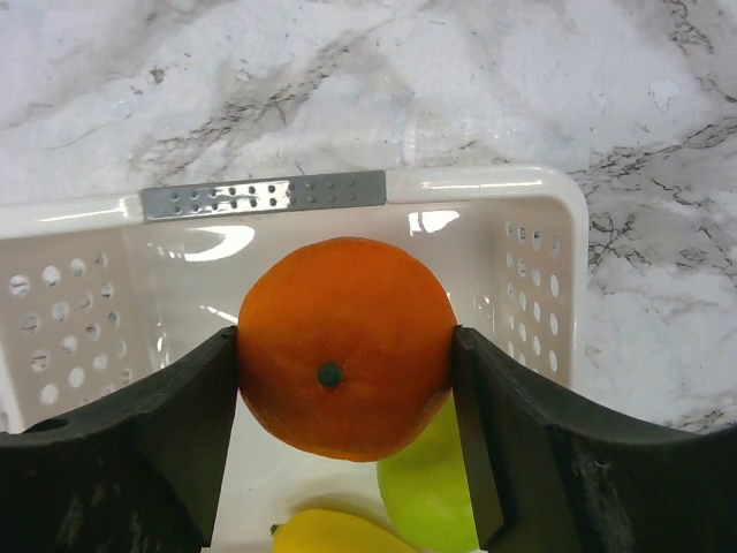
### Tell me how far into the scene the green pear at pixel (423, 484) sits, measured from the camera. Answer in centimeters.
In camera coordinates, the green pear at pixel (423, 484) has a depth of 19.3 cm.

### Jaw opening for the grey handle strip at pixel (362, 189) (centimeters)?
The grey handle strip at pixel (362, 189) is roughly 1.0 cm across.

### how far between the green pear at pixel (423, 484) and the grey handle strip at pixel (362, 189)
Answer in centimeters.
The Euclidean distance from the green pear at pixel (423, 484) to the grey handle strip at pixel (362, 189) measures 12.9 cm.

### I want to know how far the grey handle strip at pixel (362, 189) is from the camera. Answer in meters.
The camera is separated from the grey handle strip at pixel (362, 189) by 0.145 m.

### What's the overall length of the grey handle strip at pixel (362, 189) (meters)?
At its longest, the grey handle strip at pixel (362, 189) measures roughly 0.078 m.

